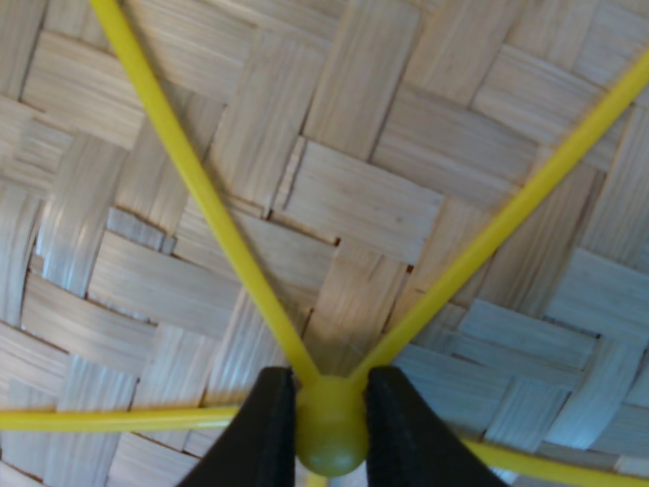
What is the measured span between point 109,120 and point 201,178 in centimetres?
2.1

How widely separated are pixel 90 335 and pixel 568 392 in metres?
0.104

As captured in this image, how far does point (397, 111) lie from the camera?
0.389ft

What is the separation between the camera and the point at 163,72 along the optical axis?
118mm

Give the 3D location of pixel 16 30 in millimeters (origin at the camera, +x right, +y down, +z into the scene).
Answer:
(-60, -41, 119)

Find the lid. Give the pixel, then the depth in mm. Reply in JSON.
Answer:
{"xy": [336, 196], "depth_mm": 121}

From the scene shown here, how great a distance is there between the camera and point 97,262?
0.123m

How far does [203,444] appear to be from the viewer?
5.25 inches

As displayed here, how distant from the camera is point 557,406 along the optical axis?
137 millimetres

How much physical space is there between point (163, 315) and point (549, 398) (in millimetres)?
85

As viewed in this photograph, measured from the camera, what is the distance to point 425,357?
0.128 meters

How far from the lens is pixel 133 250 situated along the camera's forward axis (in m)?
0.123

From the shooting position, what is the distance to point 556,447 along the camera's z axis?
0.461 ft

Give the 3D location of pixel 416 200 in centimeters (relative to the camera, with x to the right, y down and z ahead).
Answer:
(1.8, -0.8, 12.1)
